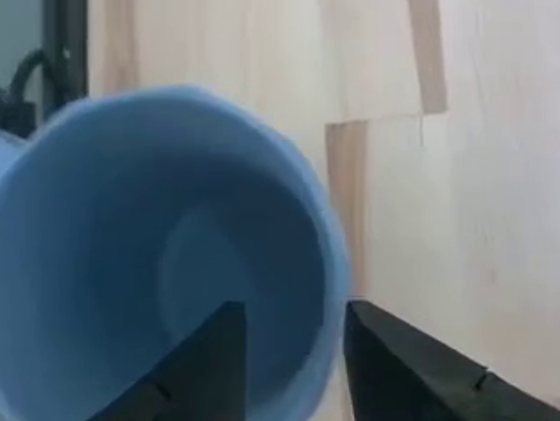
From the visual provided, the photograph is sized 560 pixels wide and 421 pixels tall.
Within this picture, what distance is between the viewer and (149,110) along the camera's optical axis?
5.04 inches

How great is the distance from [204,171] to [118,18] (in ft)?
0.376

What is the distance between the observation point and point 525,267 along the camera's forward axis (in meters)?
0.201

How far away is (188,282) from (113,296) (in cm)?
2.7

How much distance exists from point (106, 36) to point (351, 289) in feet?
0.477

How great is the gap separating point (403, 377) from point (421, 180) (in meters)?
0.141

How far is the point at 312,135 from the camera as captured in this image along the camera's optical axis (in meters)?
0.220

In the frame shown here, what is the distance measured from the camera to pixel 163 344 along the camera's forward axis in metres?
0.179

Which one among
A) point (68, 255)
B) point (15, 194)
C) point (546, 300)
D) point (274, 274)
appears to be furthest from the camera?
point (546, 300)

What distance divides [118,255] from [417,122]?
116mm

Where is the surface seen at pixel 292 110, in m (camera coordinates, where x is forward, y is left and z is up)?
(0.223, -0.004, 0.038)

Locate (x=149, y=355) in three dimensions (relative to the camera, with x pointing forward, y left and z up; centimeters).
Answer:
(17.2, 4.0, -4.4)

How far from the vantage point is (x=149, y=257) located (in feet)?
0.592

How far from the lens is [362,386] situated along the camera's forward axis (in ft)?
0.312

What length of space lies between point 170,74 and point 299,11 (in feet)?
0.186

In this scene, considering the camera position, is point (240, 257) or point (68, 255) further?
point (240, 257)

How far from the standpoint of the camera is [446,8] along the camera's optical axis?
0.715 feet

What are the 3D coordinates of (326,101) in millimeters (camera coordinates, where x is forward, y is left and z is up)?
(221, -17, 41)

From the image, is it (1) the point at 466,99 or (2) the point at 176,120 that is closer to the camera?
(2) the point at 176,120

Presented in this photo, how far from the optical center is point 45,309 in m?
0.141

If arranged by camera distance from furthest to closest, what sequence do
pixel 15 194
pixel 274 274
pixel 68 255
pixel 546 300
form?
pixel 546 300, pixel 274 274, pixel 68 255, pixel 15 194

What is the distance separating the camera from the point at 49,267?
5.65 inches

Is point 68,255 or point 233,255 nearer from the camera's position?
point 68,255
